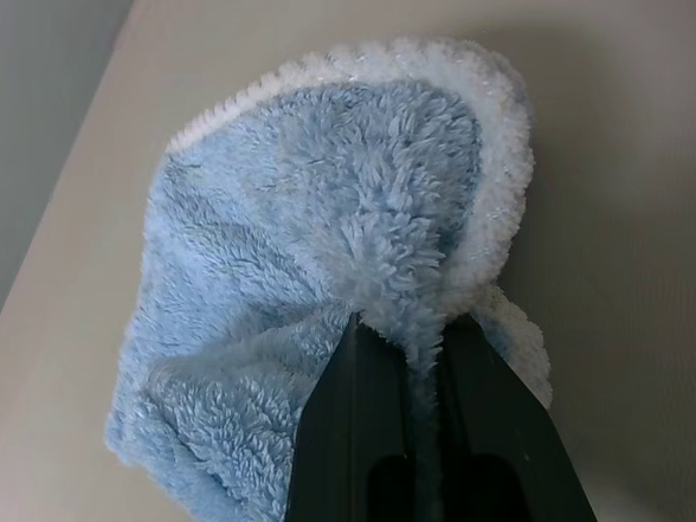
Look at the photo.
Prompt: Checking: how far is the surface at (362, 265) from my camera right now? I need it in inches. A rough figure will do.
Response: 3 inches

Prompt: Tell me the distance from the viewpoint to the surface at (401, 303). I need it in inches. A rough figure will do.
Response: 3 inches

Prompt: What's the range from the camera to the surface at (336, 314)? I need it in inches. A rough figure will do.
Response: 4 inches

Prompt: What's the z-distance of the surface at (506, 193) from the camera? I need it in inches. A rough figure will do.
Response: 3 inches

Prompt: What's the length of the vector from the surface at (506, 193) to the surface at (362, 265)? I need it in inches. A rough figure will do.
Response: 1 inch

